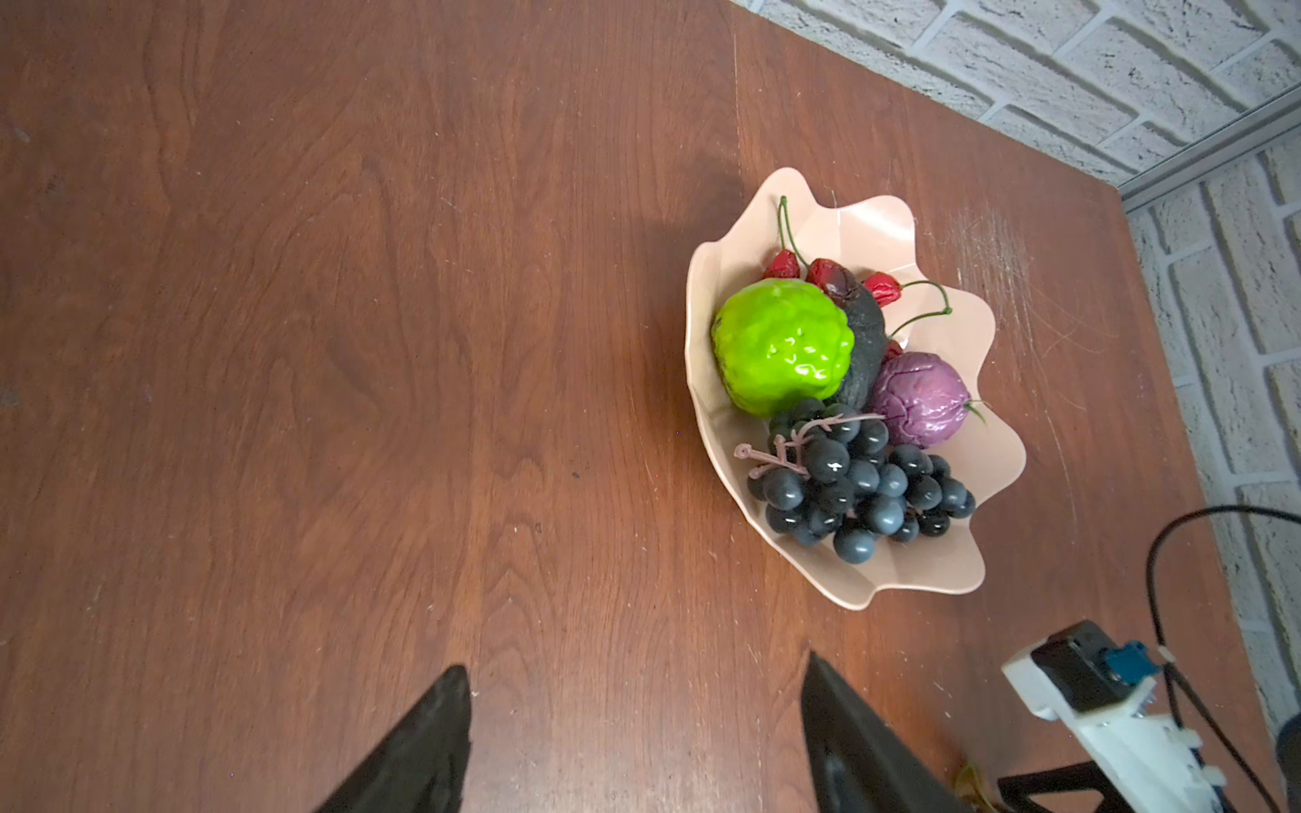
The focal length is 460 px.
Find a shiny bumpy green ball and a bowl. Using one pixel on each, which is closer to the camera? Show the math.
Shiny bumpy green ball: pixel (783, 337), depth ≈ 25.6 cm
Bowl: pixel (864, 235), depth ≈ 34.3 cm
Depths: 25.6 < 34.3
Closer to the camera: shiny bumpy green ball
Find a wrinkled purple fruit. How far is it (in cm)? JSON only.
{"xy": [919, 393], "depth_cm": 28.9}
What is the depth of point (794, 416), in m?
0.250
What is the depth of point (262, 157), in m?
0.246
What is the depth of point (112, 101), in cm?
22.8
